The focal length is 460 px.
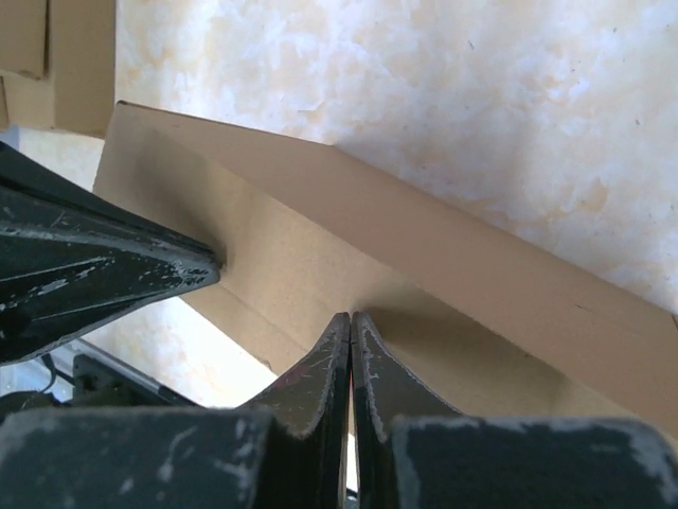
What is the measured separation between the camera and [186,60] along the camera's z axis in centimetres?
43.5

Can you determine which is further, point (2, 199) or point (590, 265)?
point (590, 265)

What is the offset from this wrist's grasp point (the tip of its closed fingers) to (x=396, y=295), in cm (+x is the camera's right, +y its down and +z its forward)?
(1.3, -0.9, -0.9)

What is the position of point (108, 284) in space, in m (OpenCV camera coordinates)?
(-0.080, 0.011, 0.164)

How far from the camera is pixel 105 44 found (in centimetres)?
47.8

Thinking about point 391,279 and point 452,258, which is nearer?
point 391,279

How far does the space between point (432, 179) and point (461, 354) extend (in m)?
0.209

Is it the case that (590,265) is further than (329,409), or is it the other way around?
(590,265)

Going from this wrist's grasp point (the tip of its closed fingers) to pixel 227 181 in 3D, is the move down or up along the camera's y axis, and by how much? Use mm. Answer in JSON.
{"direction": "up", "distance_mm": 47}

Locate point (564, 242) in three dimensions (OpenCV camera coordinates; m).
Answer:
(0.141, -0.008, 0.278)

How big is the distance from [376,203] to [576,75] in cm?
15.3

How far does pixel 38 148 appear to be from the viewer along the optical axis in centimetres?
59.4

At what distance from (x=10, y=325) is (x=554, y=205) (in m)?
0.279

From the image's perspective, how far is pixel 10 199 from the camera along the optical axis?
0.137 meters

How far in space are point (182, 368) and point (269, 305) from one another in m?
0.369

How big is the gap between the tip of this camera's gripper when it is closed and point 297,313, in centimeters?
2.3

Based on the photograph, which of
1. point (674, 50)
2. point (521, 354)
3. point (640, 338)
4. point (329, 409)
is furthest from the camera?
point (674, 50)

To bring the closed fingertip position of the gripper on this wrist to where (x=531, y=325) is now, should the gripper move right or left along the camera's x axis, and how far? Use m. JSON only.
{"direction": "right", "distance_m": 0.056}

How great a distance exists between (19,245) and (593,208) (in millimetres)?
281

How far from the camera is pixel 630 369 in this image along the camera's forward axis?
0.449 feet

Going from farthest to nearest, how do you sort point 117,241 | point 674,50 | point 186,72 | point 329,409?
point 186,72 → point 674,50 → point 117,241 → point 329,409

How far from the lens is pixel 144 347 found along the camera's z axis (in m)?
0.525

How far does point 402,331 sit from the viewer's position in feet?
0.461

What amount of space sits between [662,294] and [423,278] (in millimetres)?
195

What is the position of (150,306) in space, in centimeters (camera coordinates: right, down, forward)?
(-20.4, 5.7, 51.0)

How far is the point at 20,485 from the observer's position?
3.1 centimetres

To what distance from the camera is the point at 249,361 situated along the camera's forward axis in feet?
1.443
